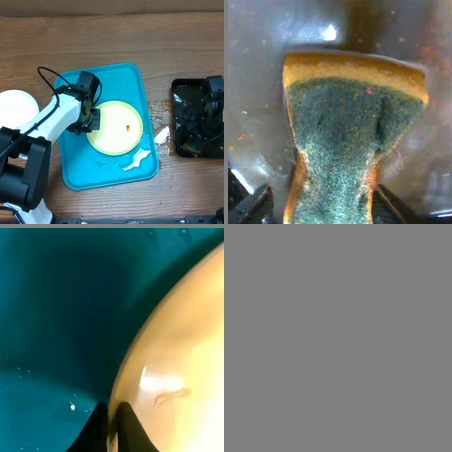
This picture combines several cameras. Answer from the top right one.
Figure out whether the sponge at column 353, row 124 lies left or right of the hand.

right

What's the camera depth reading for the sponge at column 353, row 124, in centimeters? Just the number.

8.2

